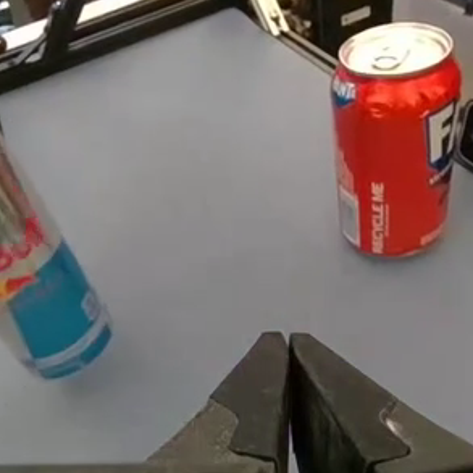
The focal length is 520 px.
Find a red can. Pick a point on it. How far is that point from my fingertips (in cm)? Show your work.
Where the fingertips would meet: pixel (286, 359), depth: about 11.0 cm
Red can: pixel (396, 78), depth: about 24.5 cm
Ahead = object depth - fingertip depth = 24.5 - 11.0 = 13.5 cm
Right of the fingertips: about 6.5 cm
Down from the fingertips: about -10.8 cm
Straight-line distance = sqrt(ahead^2 + right^2 + down^2) = sqrt(13.5^2 + 6.5^2 + (-10.8)^2) = 18.5 cm
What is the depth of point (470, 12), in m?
2.237
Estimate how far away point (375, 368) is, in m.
0.275
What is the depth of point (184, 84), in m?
0.531
